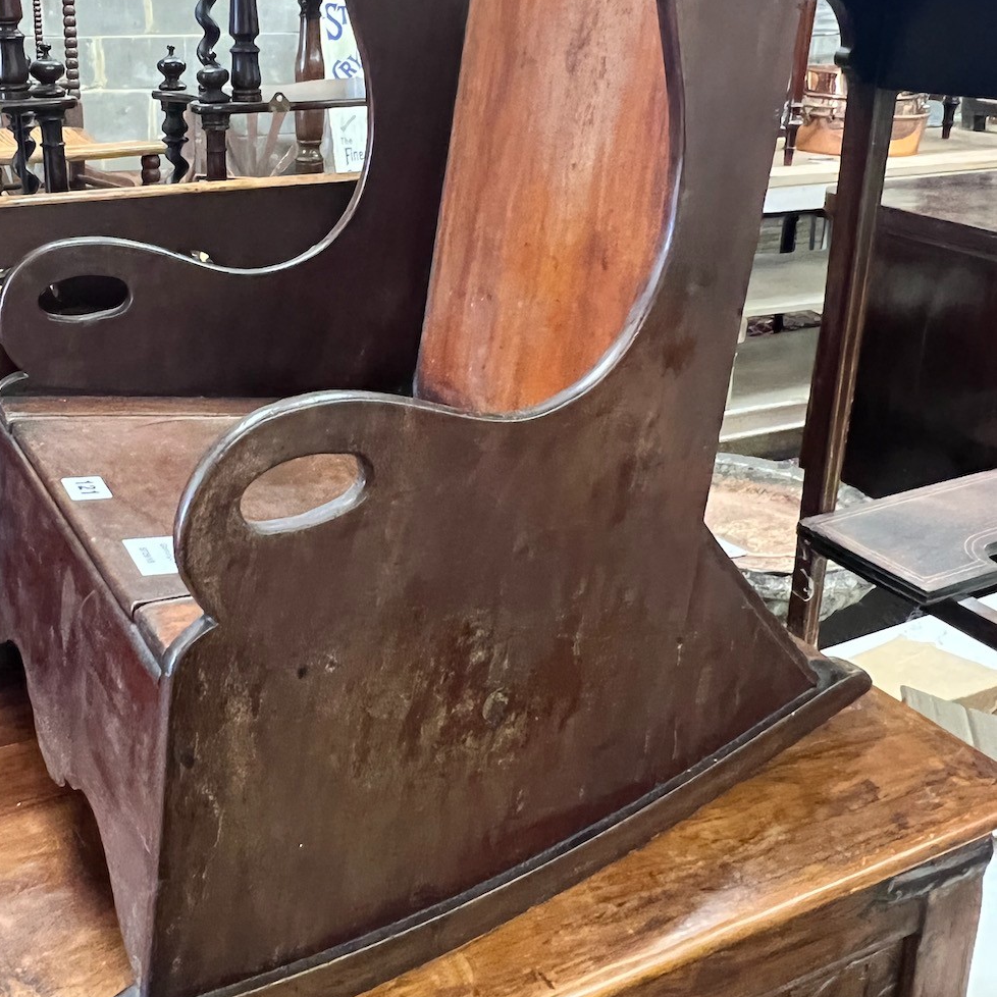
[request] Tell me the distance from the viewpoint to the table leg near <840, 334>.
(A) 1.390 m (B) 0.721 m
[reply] A
